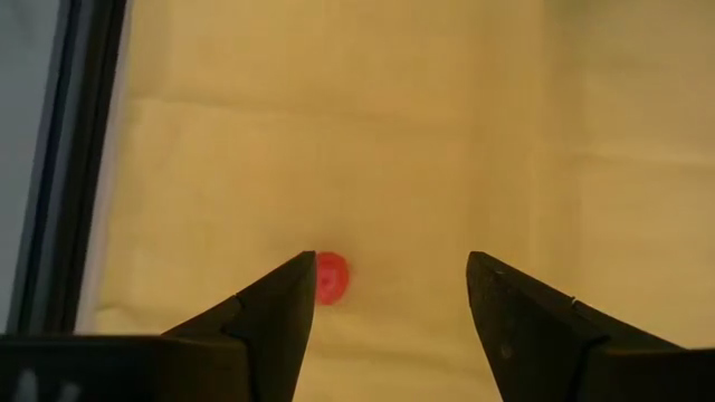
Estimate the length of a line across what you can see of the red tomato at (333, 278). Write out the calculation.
Physical size ≈ 2.5 cm
Endpoints: (333, 252), (333, 304)
Size in the image = 304 - 252 = 52 px
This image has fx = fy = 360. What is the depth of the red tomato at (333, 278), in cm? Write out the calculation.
Depth = focal length × physical size / size in the image = 360 × 2.5 / 52 = 17.3 cm
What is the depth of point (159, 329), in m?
0.195
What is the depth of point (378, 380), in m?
0.182
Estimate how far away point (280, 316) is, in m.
0.072
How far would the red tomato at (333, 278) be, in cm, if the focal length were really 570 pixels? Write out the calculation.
Depth = focal length × physical size / size in the image = 570 × 2.5 / 52 = 27.4 cm
